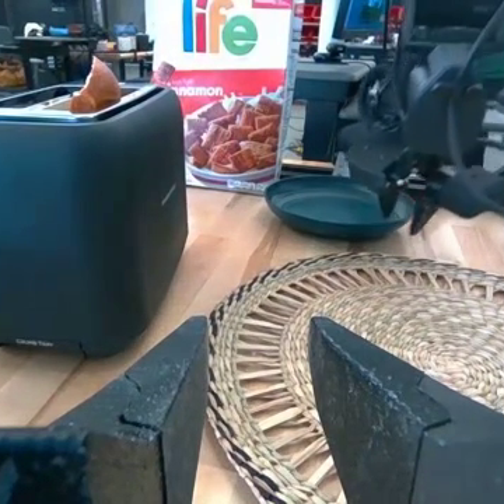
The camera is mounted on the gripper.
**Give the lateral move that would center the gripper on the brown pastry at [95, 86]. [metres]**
My estimate is 0.098 meters left.

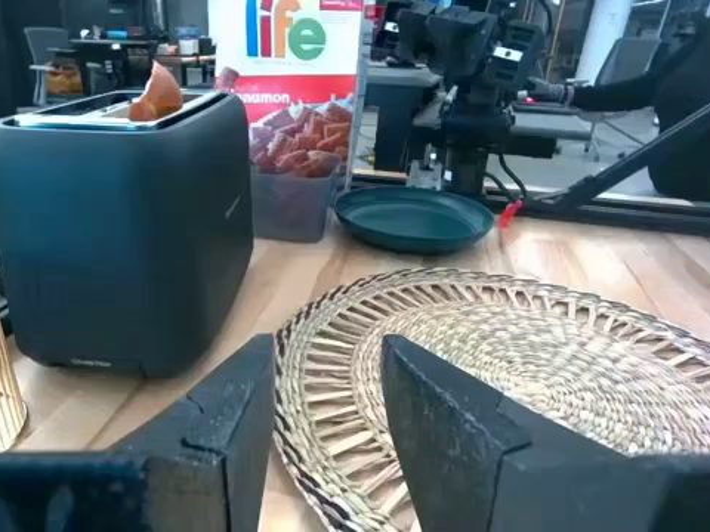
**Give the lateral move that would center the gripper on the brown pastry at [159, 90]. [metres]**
My estimate is 0.098 meters left.

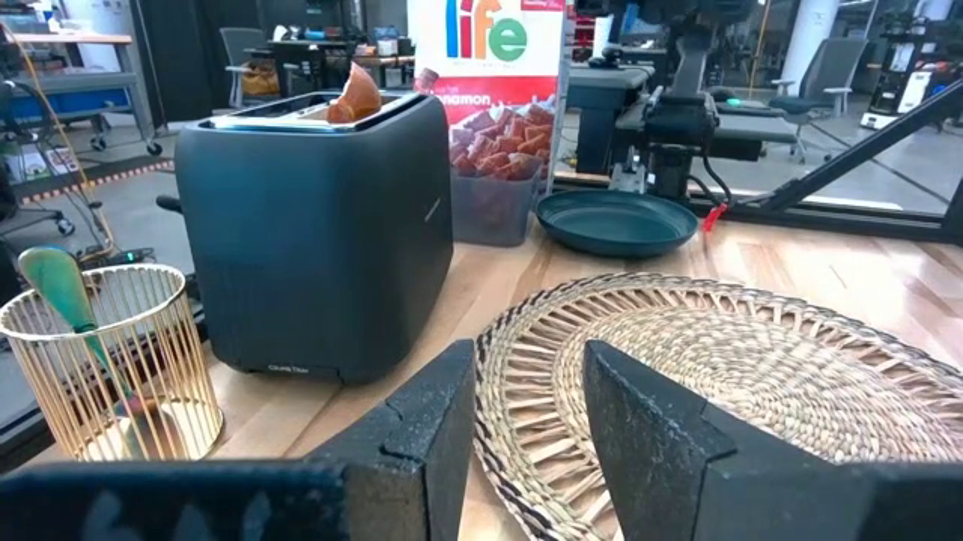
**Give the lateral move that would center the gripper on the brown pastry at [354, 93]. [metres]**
My estimate is 0.099 meters left.

